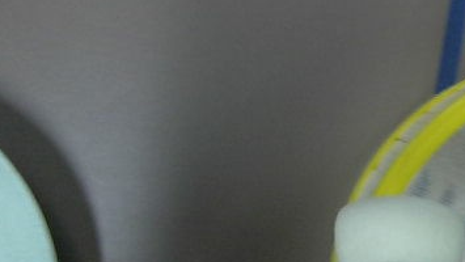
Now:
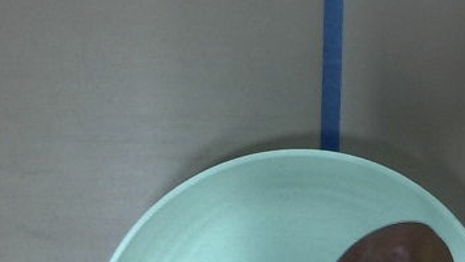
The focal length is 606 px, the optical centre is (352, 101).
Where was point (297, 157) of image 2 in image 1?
out of view
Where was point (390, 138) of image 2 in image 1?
out of view
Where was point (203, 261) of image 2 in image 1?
out of view
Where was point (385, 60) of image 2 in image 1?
out of view
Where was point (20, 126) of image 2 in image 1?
out of view
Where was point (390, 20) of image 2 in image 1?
out of view
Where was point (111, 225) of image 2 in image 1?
out of view
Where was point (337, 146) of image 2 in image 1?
out of view
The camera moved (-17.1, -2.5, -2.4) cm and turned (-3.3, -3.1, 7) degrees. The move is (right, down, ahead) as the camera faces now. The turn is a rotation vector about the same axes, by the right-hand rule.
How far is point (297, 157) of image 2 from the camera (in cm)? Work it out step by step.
Same point in image 1: out of view, so can't triangulate
Estimated depth ≈ 28.6 cm
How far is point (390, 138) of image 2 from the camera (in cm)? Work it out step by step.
Same point in image 1: out of view, so can't triangulate
Estimated depth ≈ 31.1 cm
